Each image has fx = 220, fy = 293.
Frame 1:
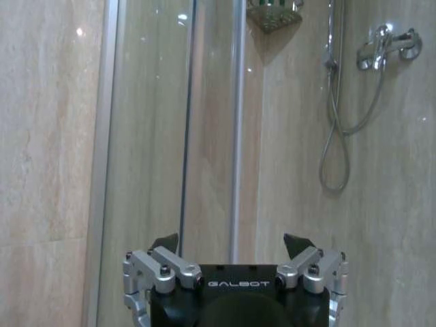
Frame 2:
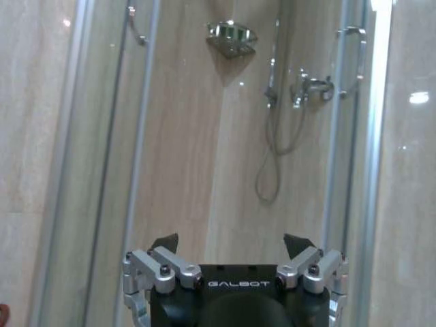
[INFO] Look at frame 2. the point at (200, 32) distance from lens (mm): 1302
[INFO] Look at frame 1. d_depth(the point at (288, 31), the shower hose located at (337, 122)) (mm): 202
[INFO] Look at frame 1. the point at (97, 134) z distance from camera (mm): 641
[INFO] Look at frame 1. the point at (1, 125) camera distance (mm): 509
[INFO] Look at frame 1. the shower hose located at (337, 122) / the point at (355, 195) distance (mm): 251
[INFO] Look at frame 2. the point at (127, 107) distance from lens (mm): 956
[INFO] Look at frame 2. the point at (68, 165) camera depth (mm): 801
